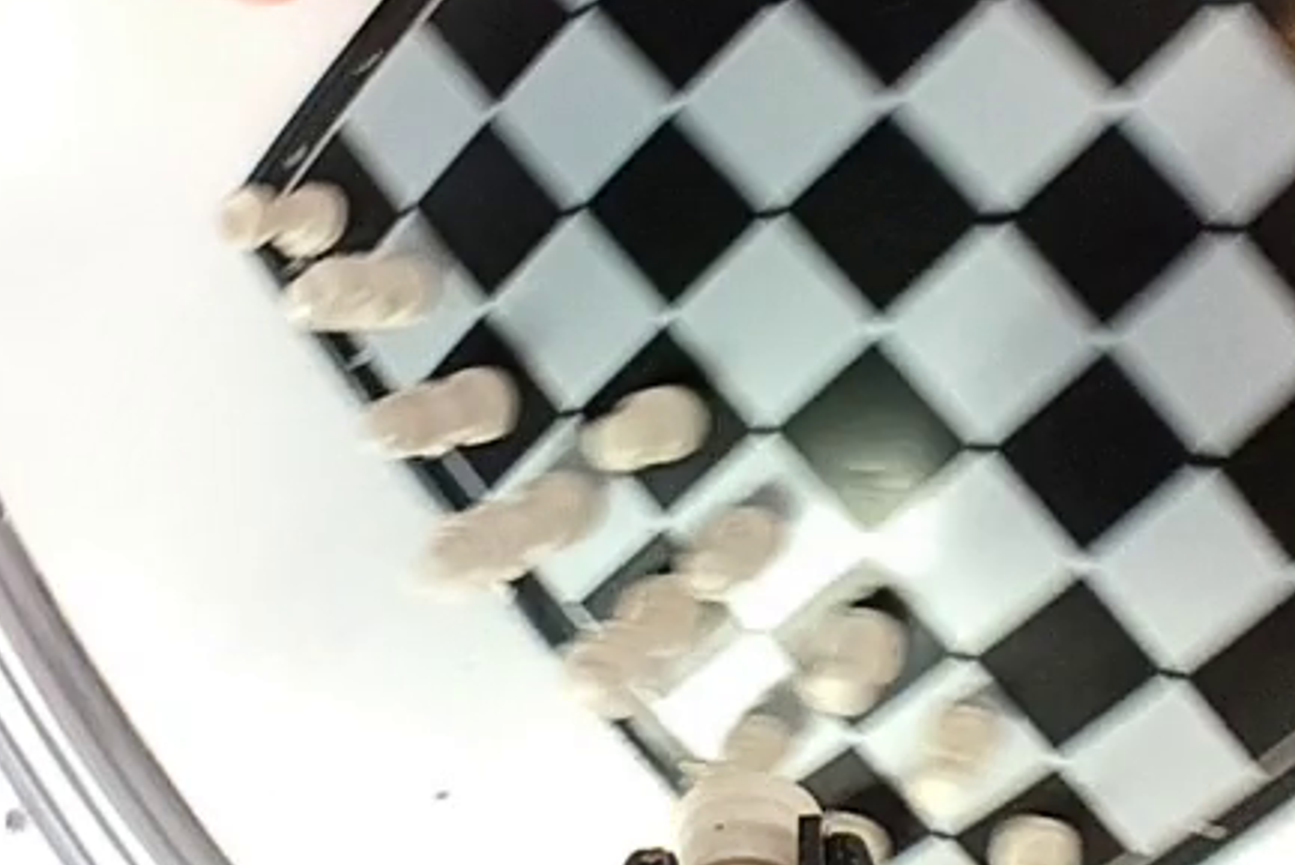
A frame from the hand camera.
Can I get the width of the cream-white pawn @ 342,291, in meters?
0.016 m
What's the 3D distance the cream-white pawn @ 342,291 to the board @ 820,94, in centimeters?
10.6 cm
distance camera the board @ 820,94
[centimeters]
20.2 cm
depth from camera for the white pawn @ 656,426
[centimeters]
21.2 cm
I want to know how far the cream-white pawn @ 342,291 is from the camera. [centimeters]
20.1 cm
